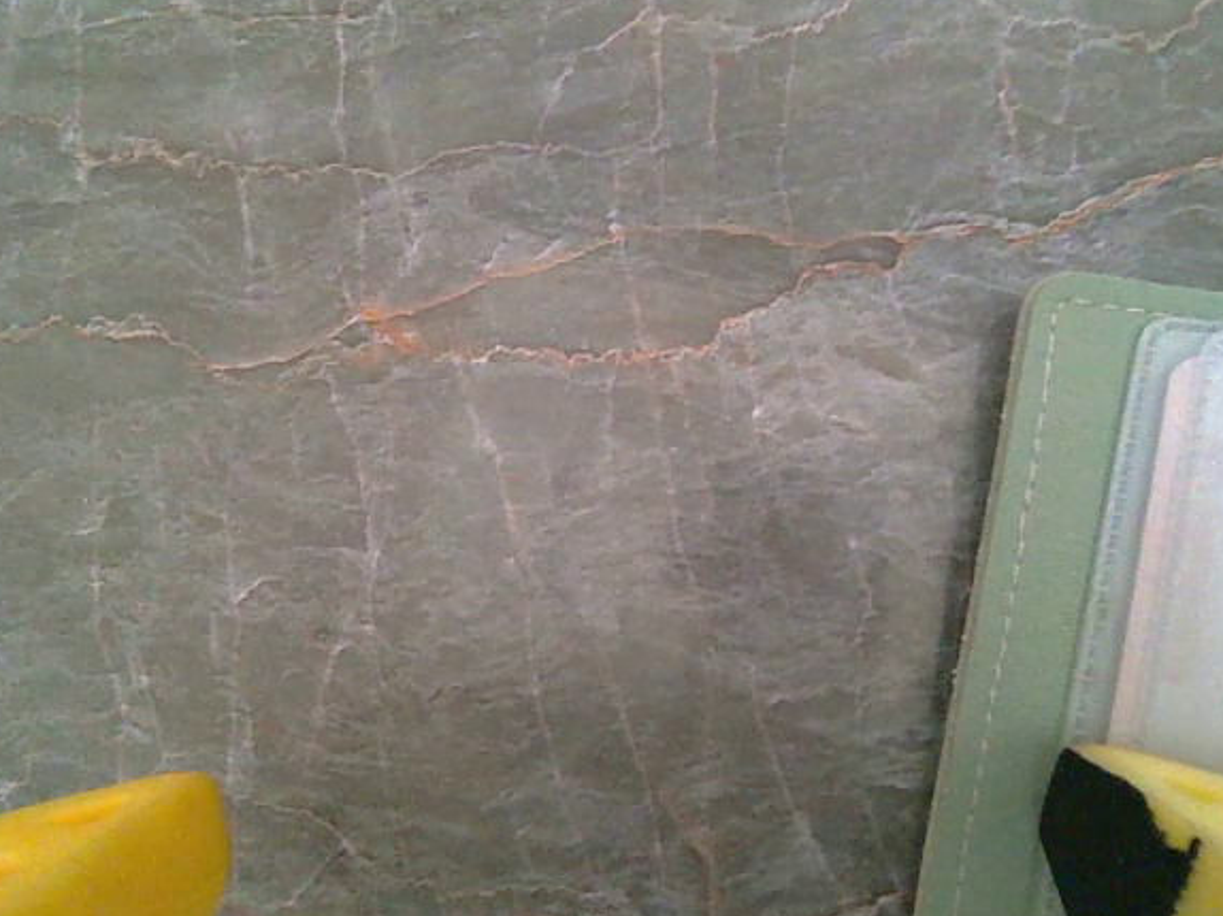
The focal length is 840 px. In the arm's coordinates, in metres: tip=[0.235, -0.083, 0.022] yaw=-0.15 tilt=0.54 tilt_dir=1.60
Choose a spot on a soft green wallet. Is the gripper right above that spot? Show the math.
Soft green wallet: pixel (1055, 546)
Going straight down, the gripper lands at: (647, 760)
Gap right in the image ≈ 0.052 m
Gap up in the image ≈ 0.027 m
Image right, in the arm's axes = (cos(yaw), sin(yaw)) = (cos(-0.15), sin(-0.15)) = (0.989, -0.149)
Image up, in the arm's axes = (-sin(yaw), cos(yaw)) = (0.149, 0.989)
Move = gap right · image right + gap up · image up = 0.052 · (0.989, -0.149) + 0.027 · (0.149, 0.989) = (0.055, 0.019) m
Goal = tip + move = (0.235, -0.083) + (0.055, 0.019) = (0.290, -0.064) m
Distance to move = √(0.055² + 0.019²) = 0.058 m
Lined up (within 0.02 m)? 0.058 ≥ 0.02, so no
